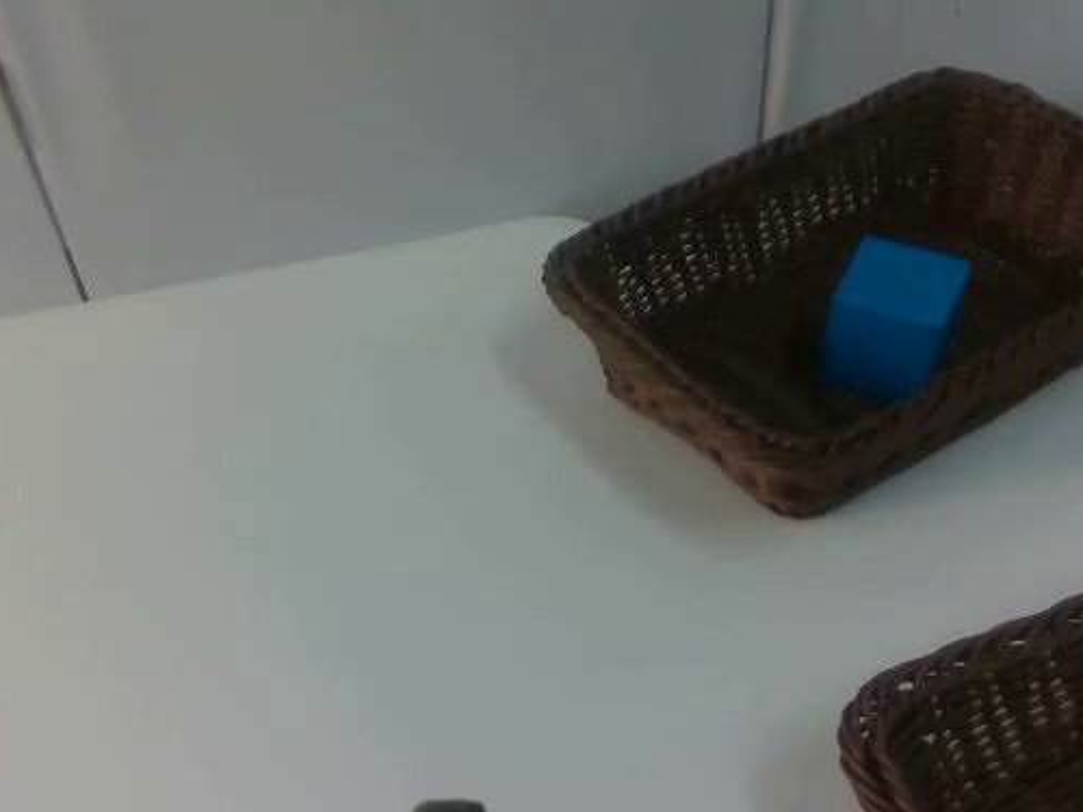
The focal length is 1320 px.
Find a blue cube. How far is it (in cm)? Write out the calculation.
Location: (895, 302)
Opposite edges: (867, 395), (913, 248)
Span in pixels = √((913 − 867)² + (395 − 248)²) = 154 px
Real span ≈ 6.9 cm
Distance from the camera = focal length × real span / span in pixels = 1320 × 6.9 / 154 = 59.1 cm
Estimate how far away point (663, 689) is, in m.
0.539
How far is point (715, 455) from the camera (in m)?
0.597
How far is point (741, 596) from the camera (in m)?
0.570
